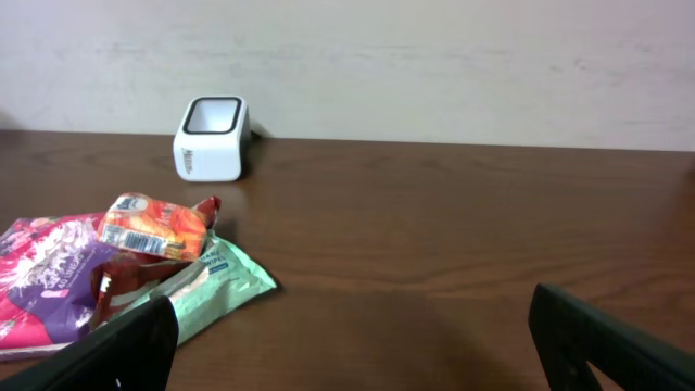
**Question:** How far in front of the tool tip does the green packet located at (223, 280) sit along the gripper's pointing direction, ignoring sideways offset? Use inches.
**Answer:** 5.9 in

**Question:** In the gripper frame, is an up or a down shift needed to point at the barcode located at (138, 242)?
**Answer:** Down

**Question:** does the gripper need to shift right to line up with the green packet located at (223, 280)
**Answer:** No

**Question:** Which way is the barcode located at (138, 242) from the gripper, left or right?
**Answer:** Left

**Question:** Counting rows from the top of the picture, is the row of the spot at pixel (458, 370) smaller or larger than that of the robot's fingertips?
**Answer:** Larger

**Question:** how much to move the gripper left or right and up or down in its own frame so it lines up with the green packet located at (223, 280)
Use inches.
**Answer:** Left: 3.8 in, down: 4.1 in

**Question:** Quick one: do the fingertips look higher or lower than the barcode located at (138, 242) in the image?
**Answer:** Lower

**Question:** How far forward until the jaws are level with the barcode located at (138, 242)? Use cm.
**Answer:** 14.6 cm

